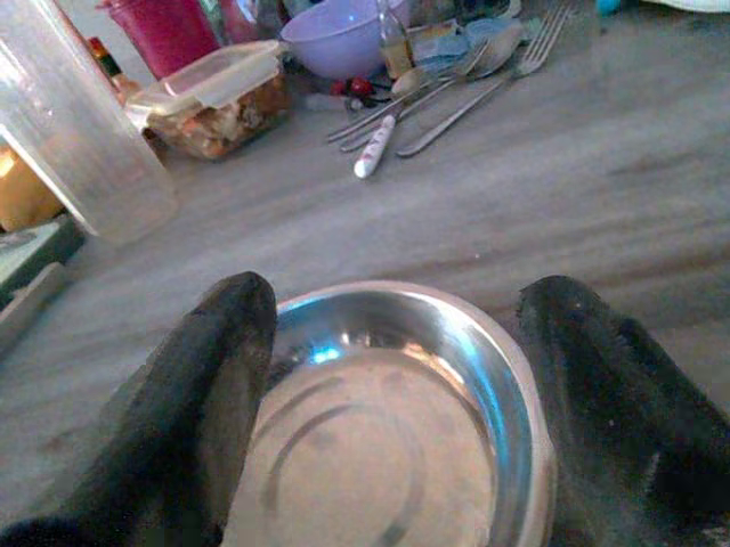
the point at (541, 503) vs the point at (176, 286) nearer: point at (541, 503)
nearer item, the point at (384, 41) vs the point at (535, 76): point at (535, 76)
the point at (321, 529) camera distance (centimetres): 14.3
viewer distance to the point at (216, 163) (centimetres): 43.0
